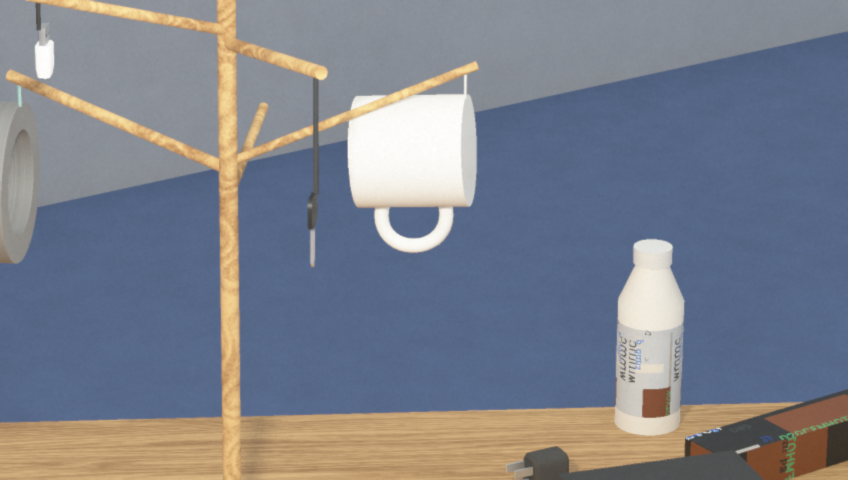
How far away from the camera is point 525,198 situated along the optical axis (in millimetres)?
5092

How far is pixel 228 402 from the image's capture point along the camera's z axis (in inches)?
99.83

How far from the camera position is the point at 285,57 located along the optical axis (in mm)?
2363

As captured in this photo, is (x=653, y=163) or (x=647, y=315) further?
(x=653, y=163)

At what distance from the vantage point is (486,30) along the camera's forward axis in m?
5.399

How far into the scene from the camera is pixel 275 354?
4.563 meters

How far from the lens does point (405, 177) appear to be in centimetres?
248.0

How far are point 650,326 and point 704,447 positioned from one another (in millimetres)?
121

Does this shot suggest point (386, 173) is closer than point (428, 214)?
Yes

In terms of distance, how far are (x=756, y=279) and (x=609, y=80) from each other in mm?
825

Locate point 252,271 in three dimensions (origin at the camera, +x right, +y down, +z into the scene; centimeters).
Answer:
(-23.0, 4.2, 482.5)

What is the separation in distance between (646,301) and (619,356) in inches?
2.22

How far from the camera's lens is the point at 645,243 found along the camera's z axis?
2.800 metres

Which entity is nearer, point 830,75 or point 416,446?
point 416,446

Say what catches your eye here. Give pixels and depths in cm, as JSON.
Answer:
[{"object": "mug", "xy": [413, 161], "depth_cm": 247.5}, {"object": "USB stick", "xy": [44, 53], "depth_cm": 231.7}]

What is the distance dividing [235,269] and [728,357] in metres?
2.133

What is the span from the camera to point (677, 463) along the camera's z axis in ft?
8.508

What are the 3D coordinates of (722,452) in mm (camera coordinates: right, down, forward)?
(216, 154, 2612)
